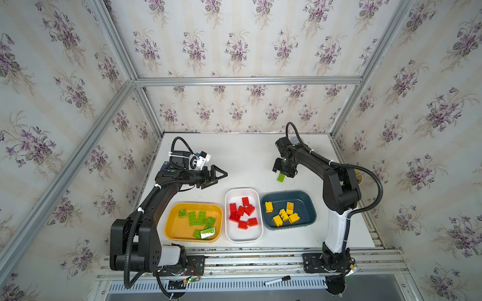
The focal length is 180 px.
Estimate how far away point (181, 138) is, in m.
0.763
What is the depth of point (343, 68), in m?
0.973
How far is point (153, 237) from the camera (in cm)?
42.6
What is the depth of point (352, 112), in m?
1.112
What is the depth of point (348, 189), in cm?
55.4
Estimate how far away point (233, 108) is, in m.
1.173
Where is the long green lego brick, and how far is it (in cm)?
(192, 215), 86.6 cm
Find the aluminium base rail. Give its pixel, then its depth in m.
(269, 273), 0.733 m
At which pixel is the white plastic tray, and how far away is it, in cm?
(244, 206), 89.9 cm
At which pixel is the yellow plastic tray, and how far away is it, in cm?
(177, 228), 83.3 cm
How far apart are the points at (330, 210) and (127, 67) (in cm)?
106.2
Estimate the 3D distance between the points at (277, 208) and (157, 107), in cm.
93.4
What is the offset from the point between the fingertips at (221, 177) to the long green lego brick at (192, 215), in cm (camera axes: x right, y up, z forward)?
-14.5, -18.8, 6.4
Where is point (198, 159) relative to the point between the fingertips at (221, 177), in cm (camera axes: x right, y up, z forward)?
-9.5, 7.9, -2.4
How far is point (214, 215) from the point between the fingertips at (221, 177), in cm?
20.9
